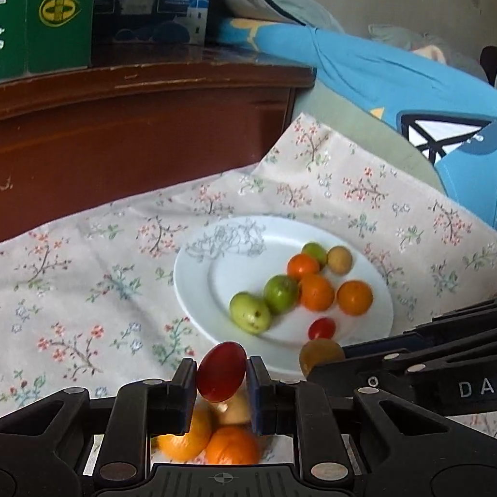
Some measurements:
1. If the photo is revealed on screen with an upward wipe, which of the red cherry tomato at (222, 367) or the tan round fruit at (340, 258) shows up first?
The red cherry tomato.
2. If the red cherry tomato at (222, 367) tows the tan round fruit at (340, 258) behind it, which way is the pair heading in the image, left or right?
Left.
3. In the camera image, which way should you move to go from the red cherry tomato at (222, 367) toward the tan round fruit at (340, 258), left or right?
Right.
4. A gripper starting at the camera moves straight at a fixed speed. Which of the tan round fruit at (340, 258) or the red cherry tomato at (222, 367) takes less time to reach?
The red cherry tomato.
